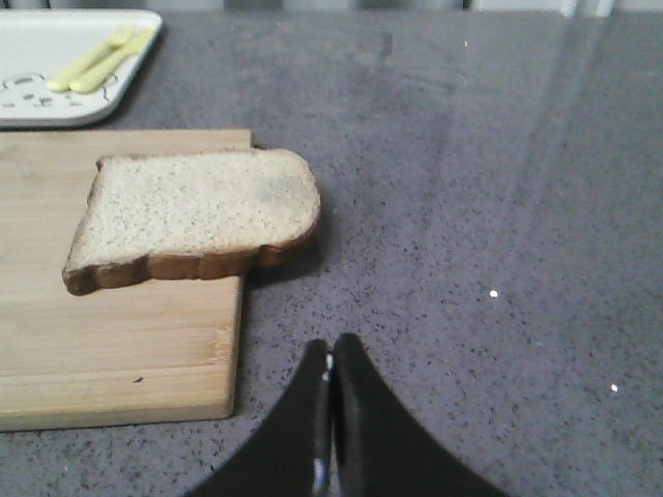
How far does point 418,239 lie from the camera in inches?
13.11

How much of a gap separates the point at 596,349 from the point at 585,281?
51 mm

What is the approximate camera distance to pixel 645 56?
1.884 feet

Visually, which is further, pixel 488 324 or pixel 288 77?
pixel 288 77

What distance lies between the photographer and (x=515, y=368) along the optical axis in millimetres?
260

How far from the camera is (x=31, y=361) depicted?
0.787ft

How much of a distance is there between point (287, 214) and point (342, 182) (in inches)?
3.65

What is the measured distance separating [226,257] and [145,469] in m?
0.10

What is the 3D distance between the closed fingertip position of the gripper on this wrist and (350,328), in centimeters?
16.1

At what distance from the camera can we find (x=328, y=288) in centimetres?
29.8

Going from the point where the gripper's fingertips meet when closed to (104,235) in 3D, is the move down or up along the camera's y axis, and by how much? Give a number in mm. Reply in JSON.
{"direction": "up", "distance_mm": 32}

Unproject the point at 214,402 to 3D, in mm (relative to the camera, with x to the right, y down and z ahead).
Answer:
(-50, 74, 228)

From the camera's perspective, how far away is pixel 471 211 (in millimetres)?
356

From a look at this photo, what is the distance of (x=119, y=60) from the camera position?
1.684 feet

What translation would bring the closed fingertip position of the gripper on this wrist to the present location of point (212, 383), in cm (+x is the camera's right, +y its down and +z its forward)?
(-5.5, 3.5, 11.6)

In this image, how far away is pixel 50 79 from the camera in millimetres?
476

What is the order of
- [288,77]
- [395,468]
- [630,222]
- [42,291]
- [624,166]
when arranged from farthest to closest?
[288,77] → [624,166] → [630,222] → [42,291] → [395,468]

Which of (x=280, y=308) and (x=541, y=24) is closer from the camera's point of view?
(x=280, y=308)

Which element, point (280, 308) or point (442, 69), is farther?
point (442, 69)

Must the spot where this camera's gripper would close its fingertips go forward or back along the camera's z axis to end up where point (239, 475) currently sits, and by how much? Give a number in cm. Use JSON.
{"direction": "back", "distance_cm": 5.1}

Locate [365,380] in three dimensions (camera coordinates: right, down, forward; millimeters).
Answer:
(7, 26, 91)

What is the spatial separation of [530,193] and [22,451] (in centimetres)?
34.3

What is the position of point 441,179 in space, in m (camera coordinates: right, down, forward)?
(0.086, -0.043, 0.385)

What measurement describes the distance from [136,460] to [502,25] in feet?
2.06

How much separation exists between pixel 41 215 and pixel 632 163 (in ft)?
1.41

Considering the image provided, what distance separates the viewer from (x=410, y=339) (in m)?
0.27

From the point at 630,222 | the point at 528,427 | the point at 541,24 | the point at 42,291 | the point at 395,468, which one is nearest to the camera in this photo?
the point at 395,468
